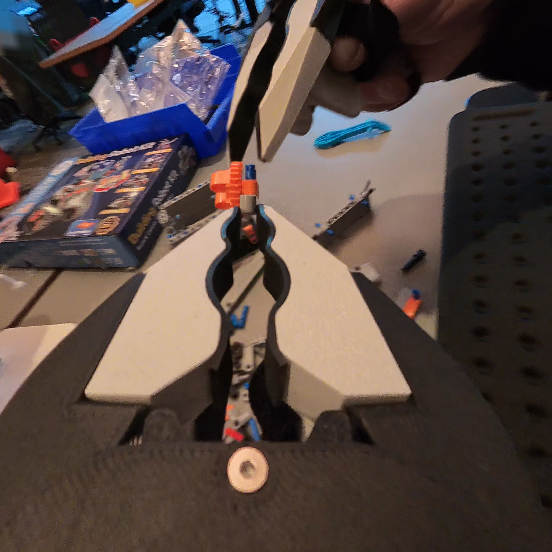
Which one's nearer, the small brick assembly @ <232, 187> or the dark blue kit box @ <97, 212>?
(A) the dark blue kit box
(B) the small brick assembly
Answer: (B) the small brick assembly
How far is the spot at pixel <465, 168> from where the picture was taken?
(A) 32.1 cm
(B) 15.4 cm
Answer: (A) 32.1 cm
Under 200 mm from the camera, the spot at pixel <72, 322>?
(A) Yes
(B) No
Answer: (B) No
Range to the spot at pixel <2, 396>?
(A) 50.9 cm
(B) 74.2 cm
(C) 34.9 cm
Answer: (C) 34.9 cm
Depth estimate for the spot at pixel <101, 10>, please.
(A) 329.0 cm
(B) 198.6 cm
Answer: (A) 329.0 cm
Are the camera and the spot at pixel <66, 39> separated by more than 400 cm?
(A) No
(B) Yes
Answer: (A) No
